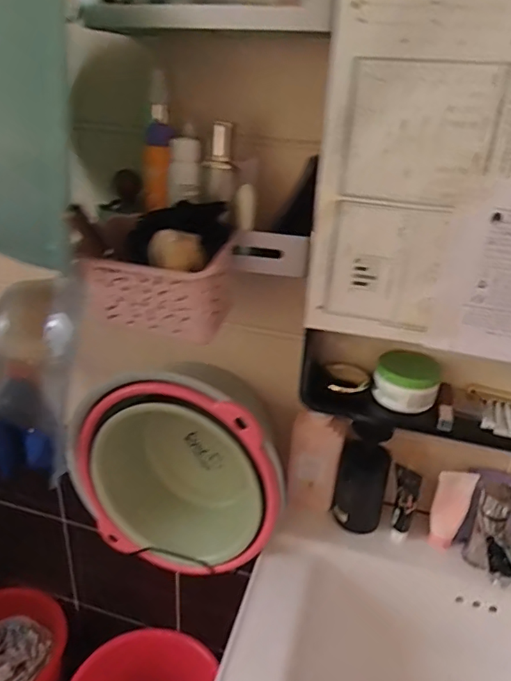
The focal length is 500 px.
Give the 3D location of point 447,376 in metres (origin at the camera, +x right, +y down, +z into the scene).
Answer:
(0.297, 0.055, 0.779)

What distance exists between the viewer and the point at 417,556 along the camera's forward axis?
33.50 inches

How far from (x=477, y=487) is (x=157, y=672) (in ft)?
3.264

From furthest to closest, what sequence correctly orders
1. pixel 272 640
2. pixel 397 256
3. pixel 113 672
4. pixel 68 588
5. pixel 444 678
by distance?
1. pixel 68 588
2. pixel 113 672
3. pixel 444 678
4. pixel 272 640
5. pixel 397 256

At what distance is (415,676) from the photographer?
0.804m

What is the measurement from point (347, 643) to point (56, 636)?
87.6 centimetres

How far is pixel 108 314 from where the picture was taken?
2.244 ft

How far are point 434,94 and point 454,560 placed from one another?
0.711 meters

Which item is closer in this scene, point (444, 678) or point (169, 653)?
point (444, 678)

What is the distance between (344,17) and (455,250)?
273 mm

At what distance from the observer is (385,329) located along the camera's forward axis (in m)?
0.646

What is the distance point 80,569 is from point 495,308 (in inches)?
50.18

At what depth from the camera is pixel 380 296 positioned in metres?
0.629

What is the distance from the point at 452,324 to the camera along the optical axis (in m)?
0.614

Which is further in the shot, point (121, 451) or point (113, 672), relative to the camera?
point (113, 672)

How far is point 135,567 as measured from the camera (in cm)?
143.5

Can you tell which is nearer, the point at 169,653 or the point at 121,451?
the point at 121,451

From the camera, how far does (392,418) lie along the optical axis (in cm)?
76.5

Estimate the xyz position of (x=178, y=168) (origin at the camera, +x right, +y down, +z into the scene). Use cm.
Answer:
(-10.1, -22.6, 66.2)

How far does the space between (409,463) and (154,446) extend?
1.520 feet

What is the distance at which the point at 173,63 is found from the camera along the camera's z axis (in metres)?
0.672

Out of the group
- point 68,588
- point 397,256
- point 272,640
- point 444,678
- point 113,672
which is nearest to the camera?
point 397,256

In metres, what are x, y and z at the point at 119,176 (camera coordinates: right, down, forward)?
(-0.197, -0.237, 0.730)
